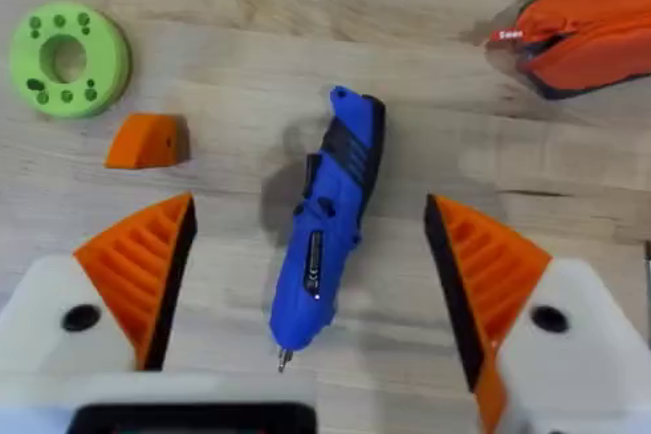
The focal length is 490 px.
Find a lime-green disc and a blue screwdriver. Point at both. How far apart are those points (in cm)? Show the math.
Lime-green disc: pixel (62, 21), depth ≈ 37.3 cm
Blue screwdriver: pixel (344, 166), depth ≈ 35.6 cm
Difference across the image ≈ 24.3 cm
Depth difference = 37.3 - 35.6 = 1.7 cm
Total distance = √(difference across the image² + depth difference²) = √(24.3² + 1.7²) = 24.4 cm
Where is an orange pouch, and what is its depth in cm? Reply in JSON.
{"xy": [631, 21], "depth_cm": 29.5}
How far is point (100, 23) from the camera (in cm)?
36.8
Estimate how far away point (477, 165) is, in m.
0.39
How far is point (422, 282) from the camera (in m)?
0.40
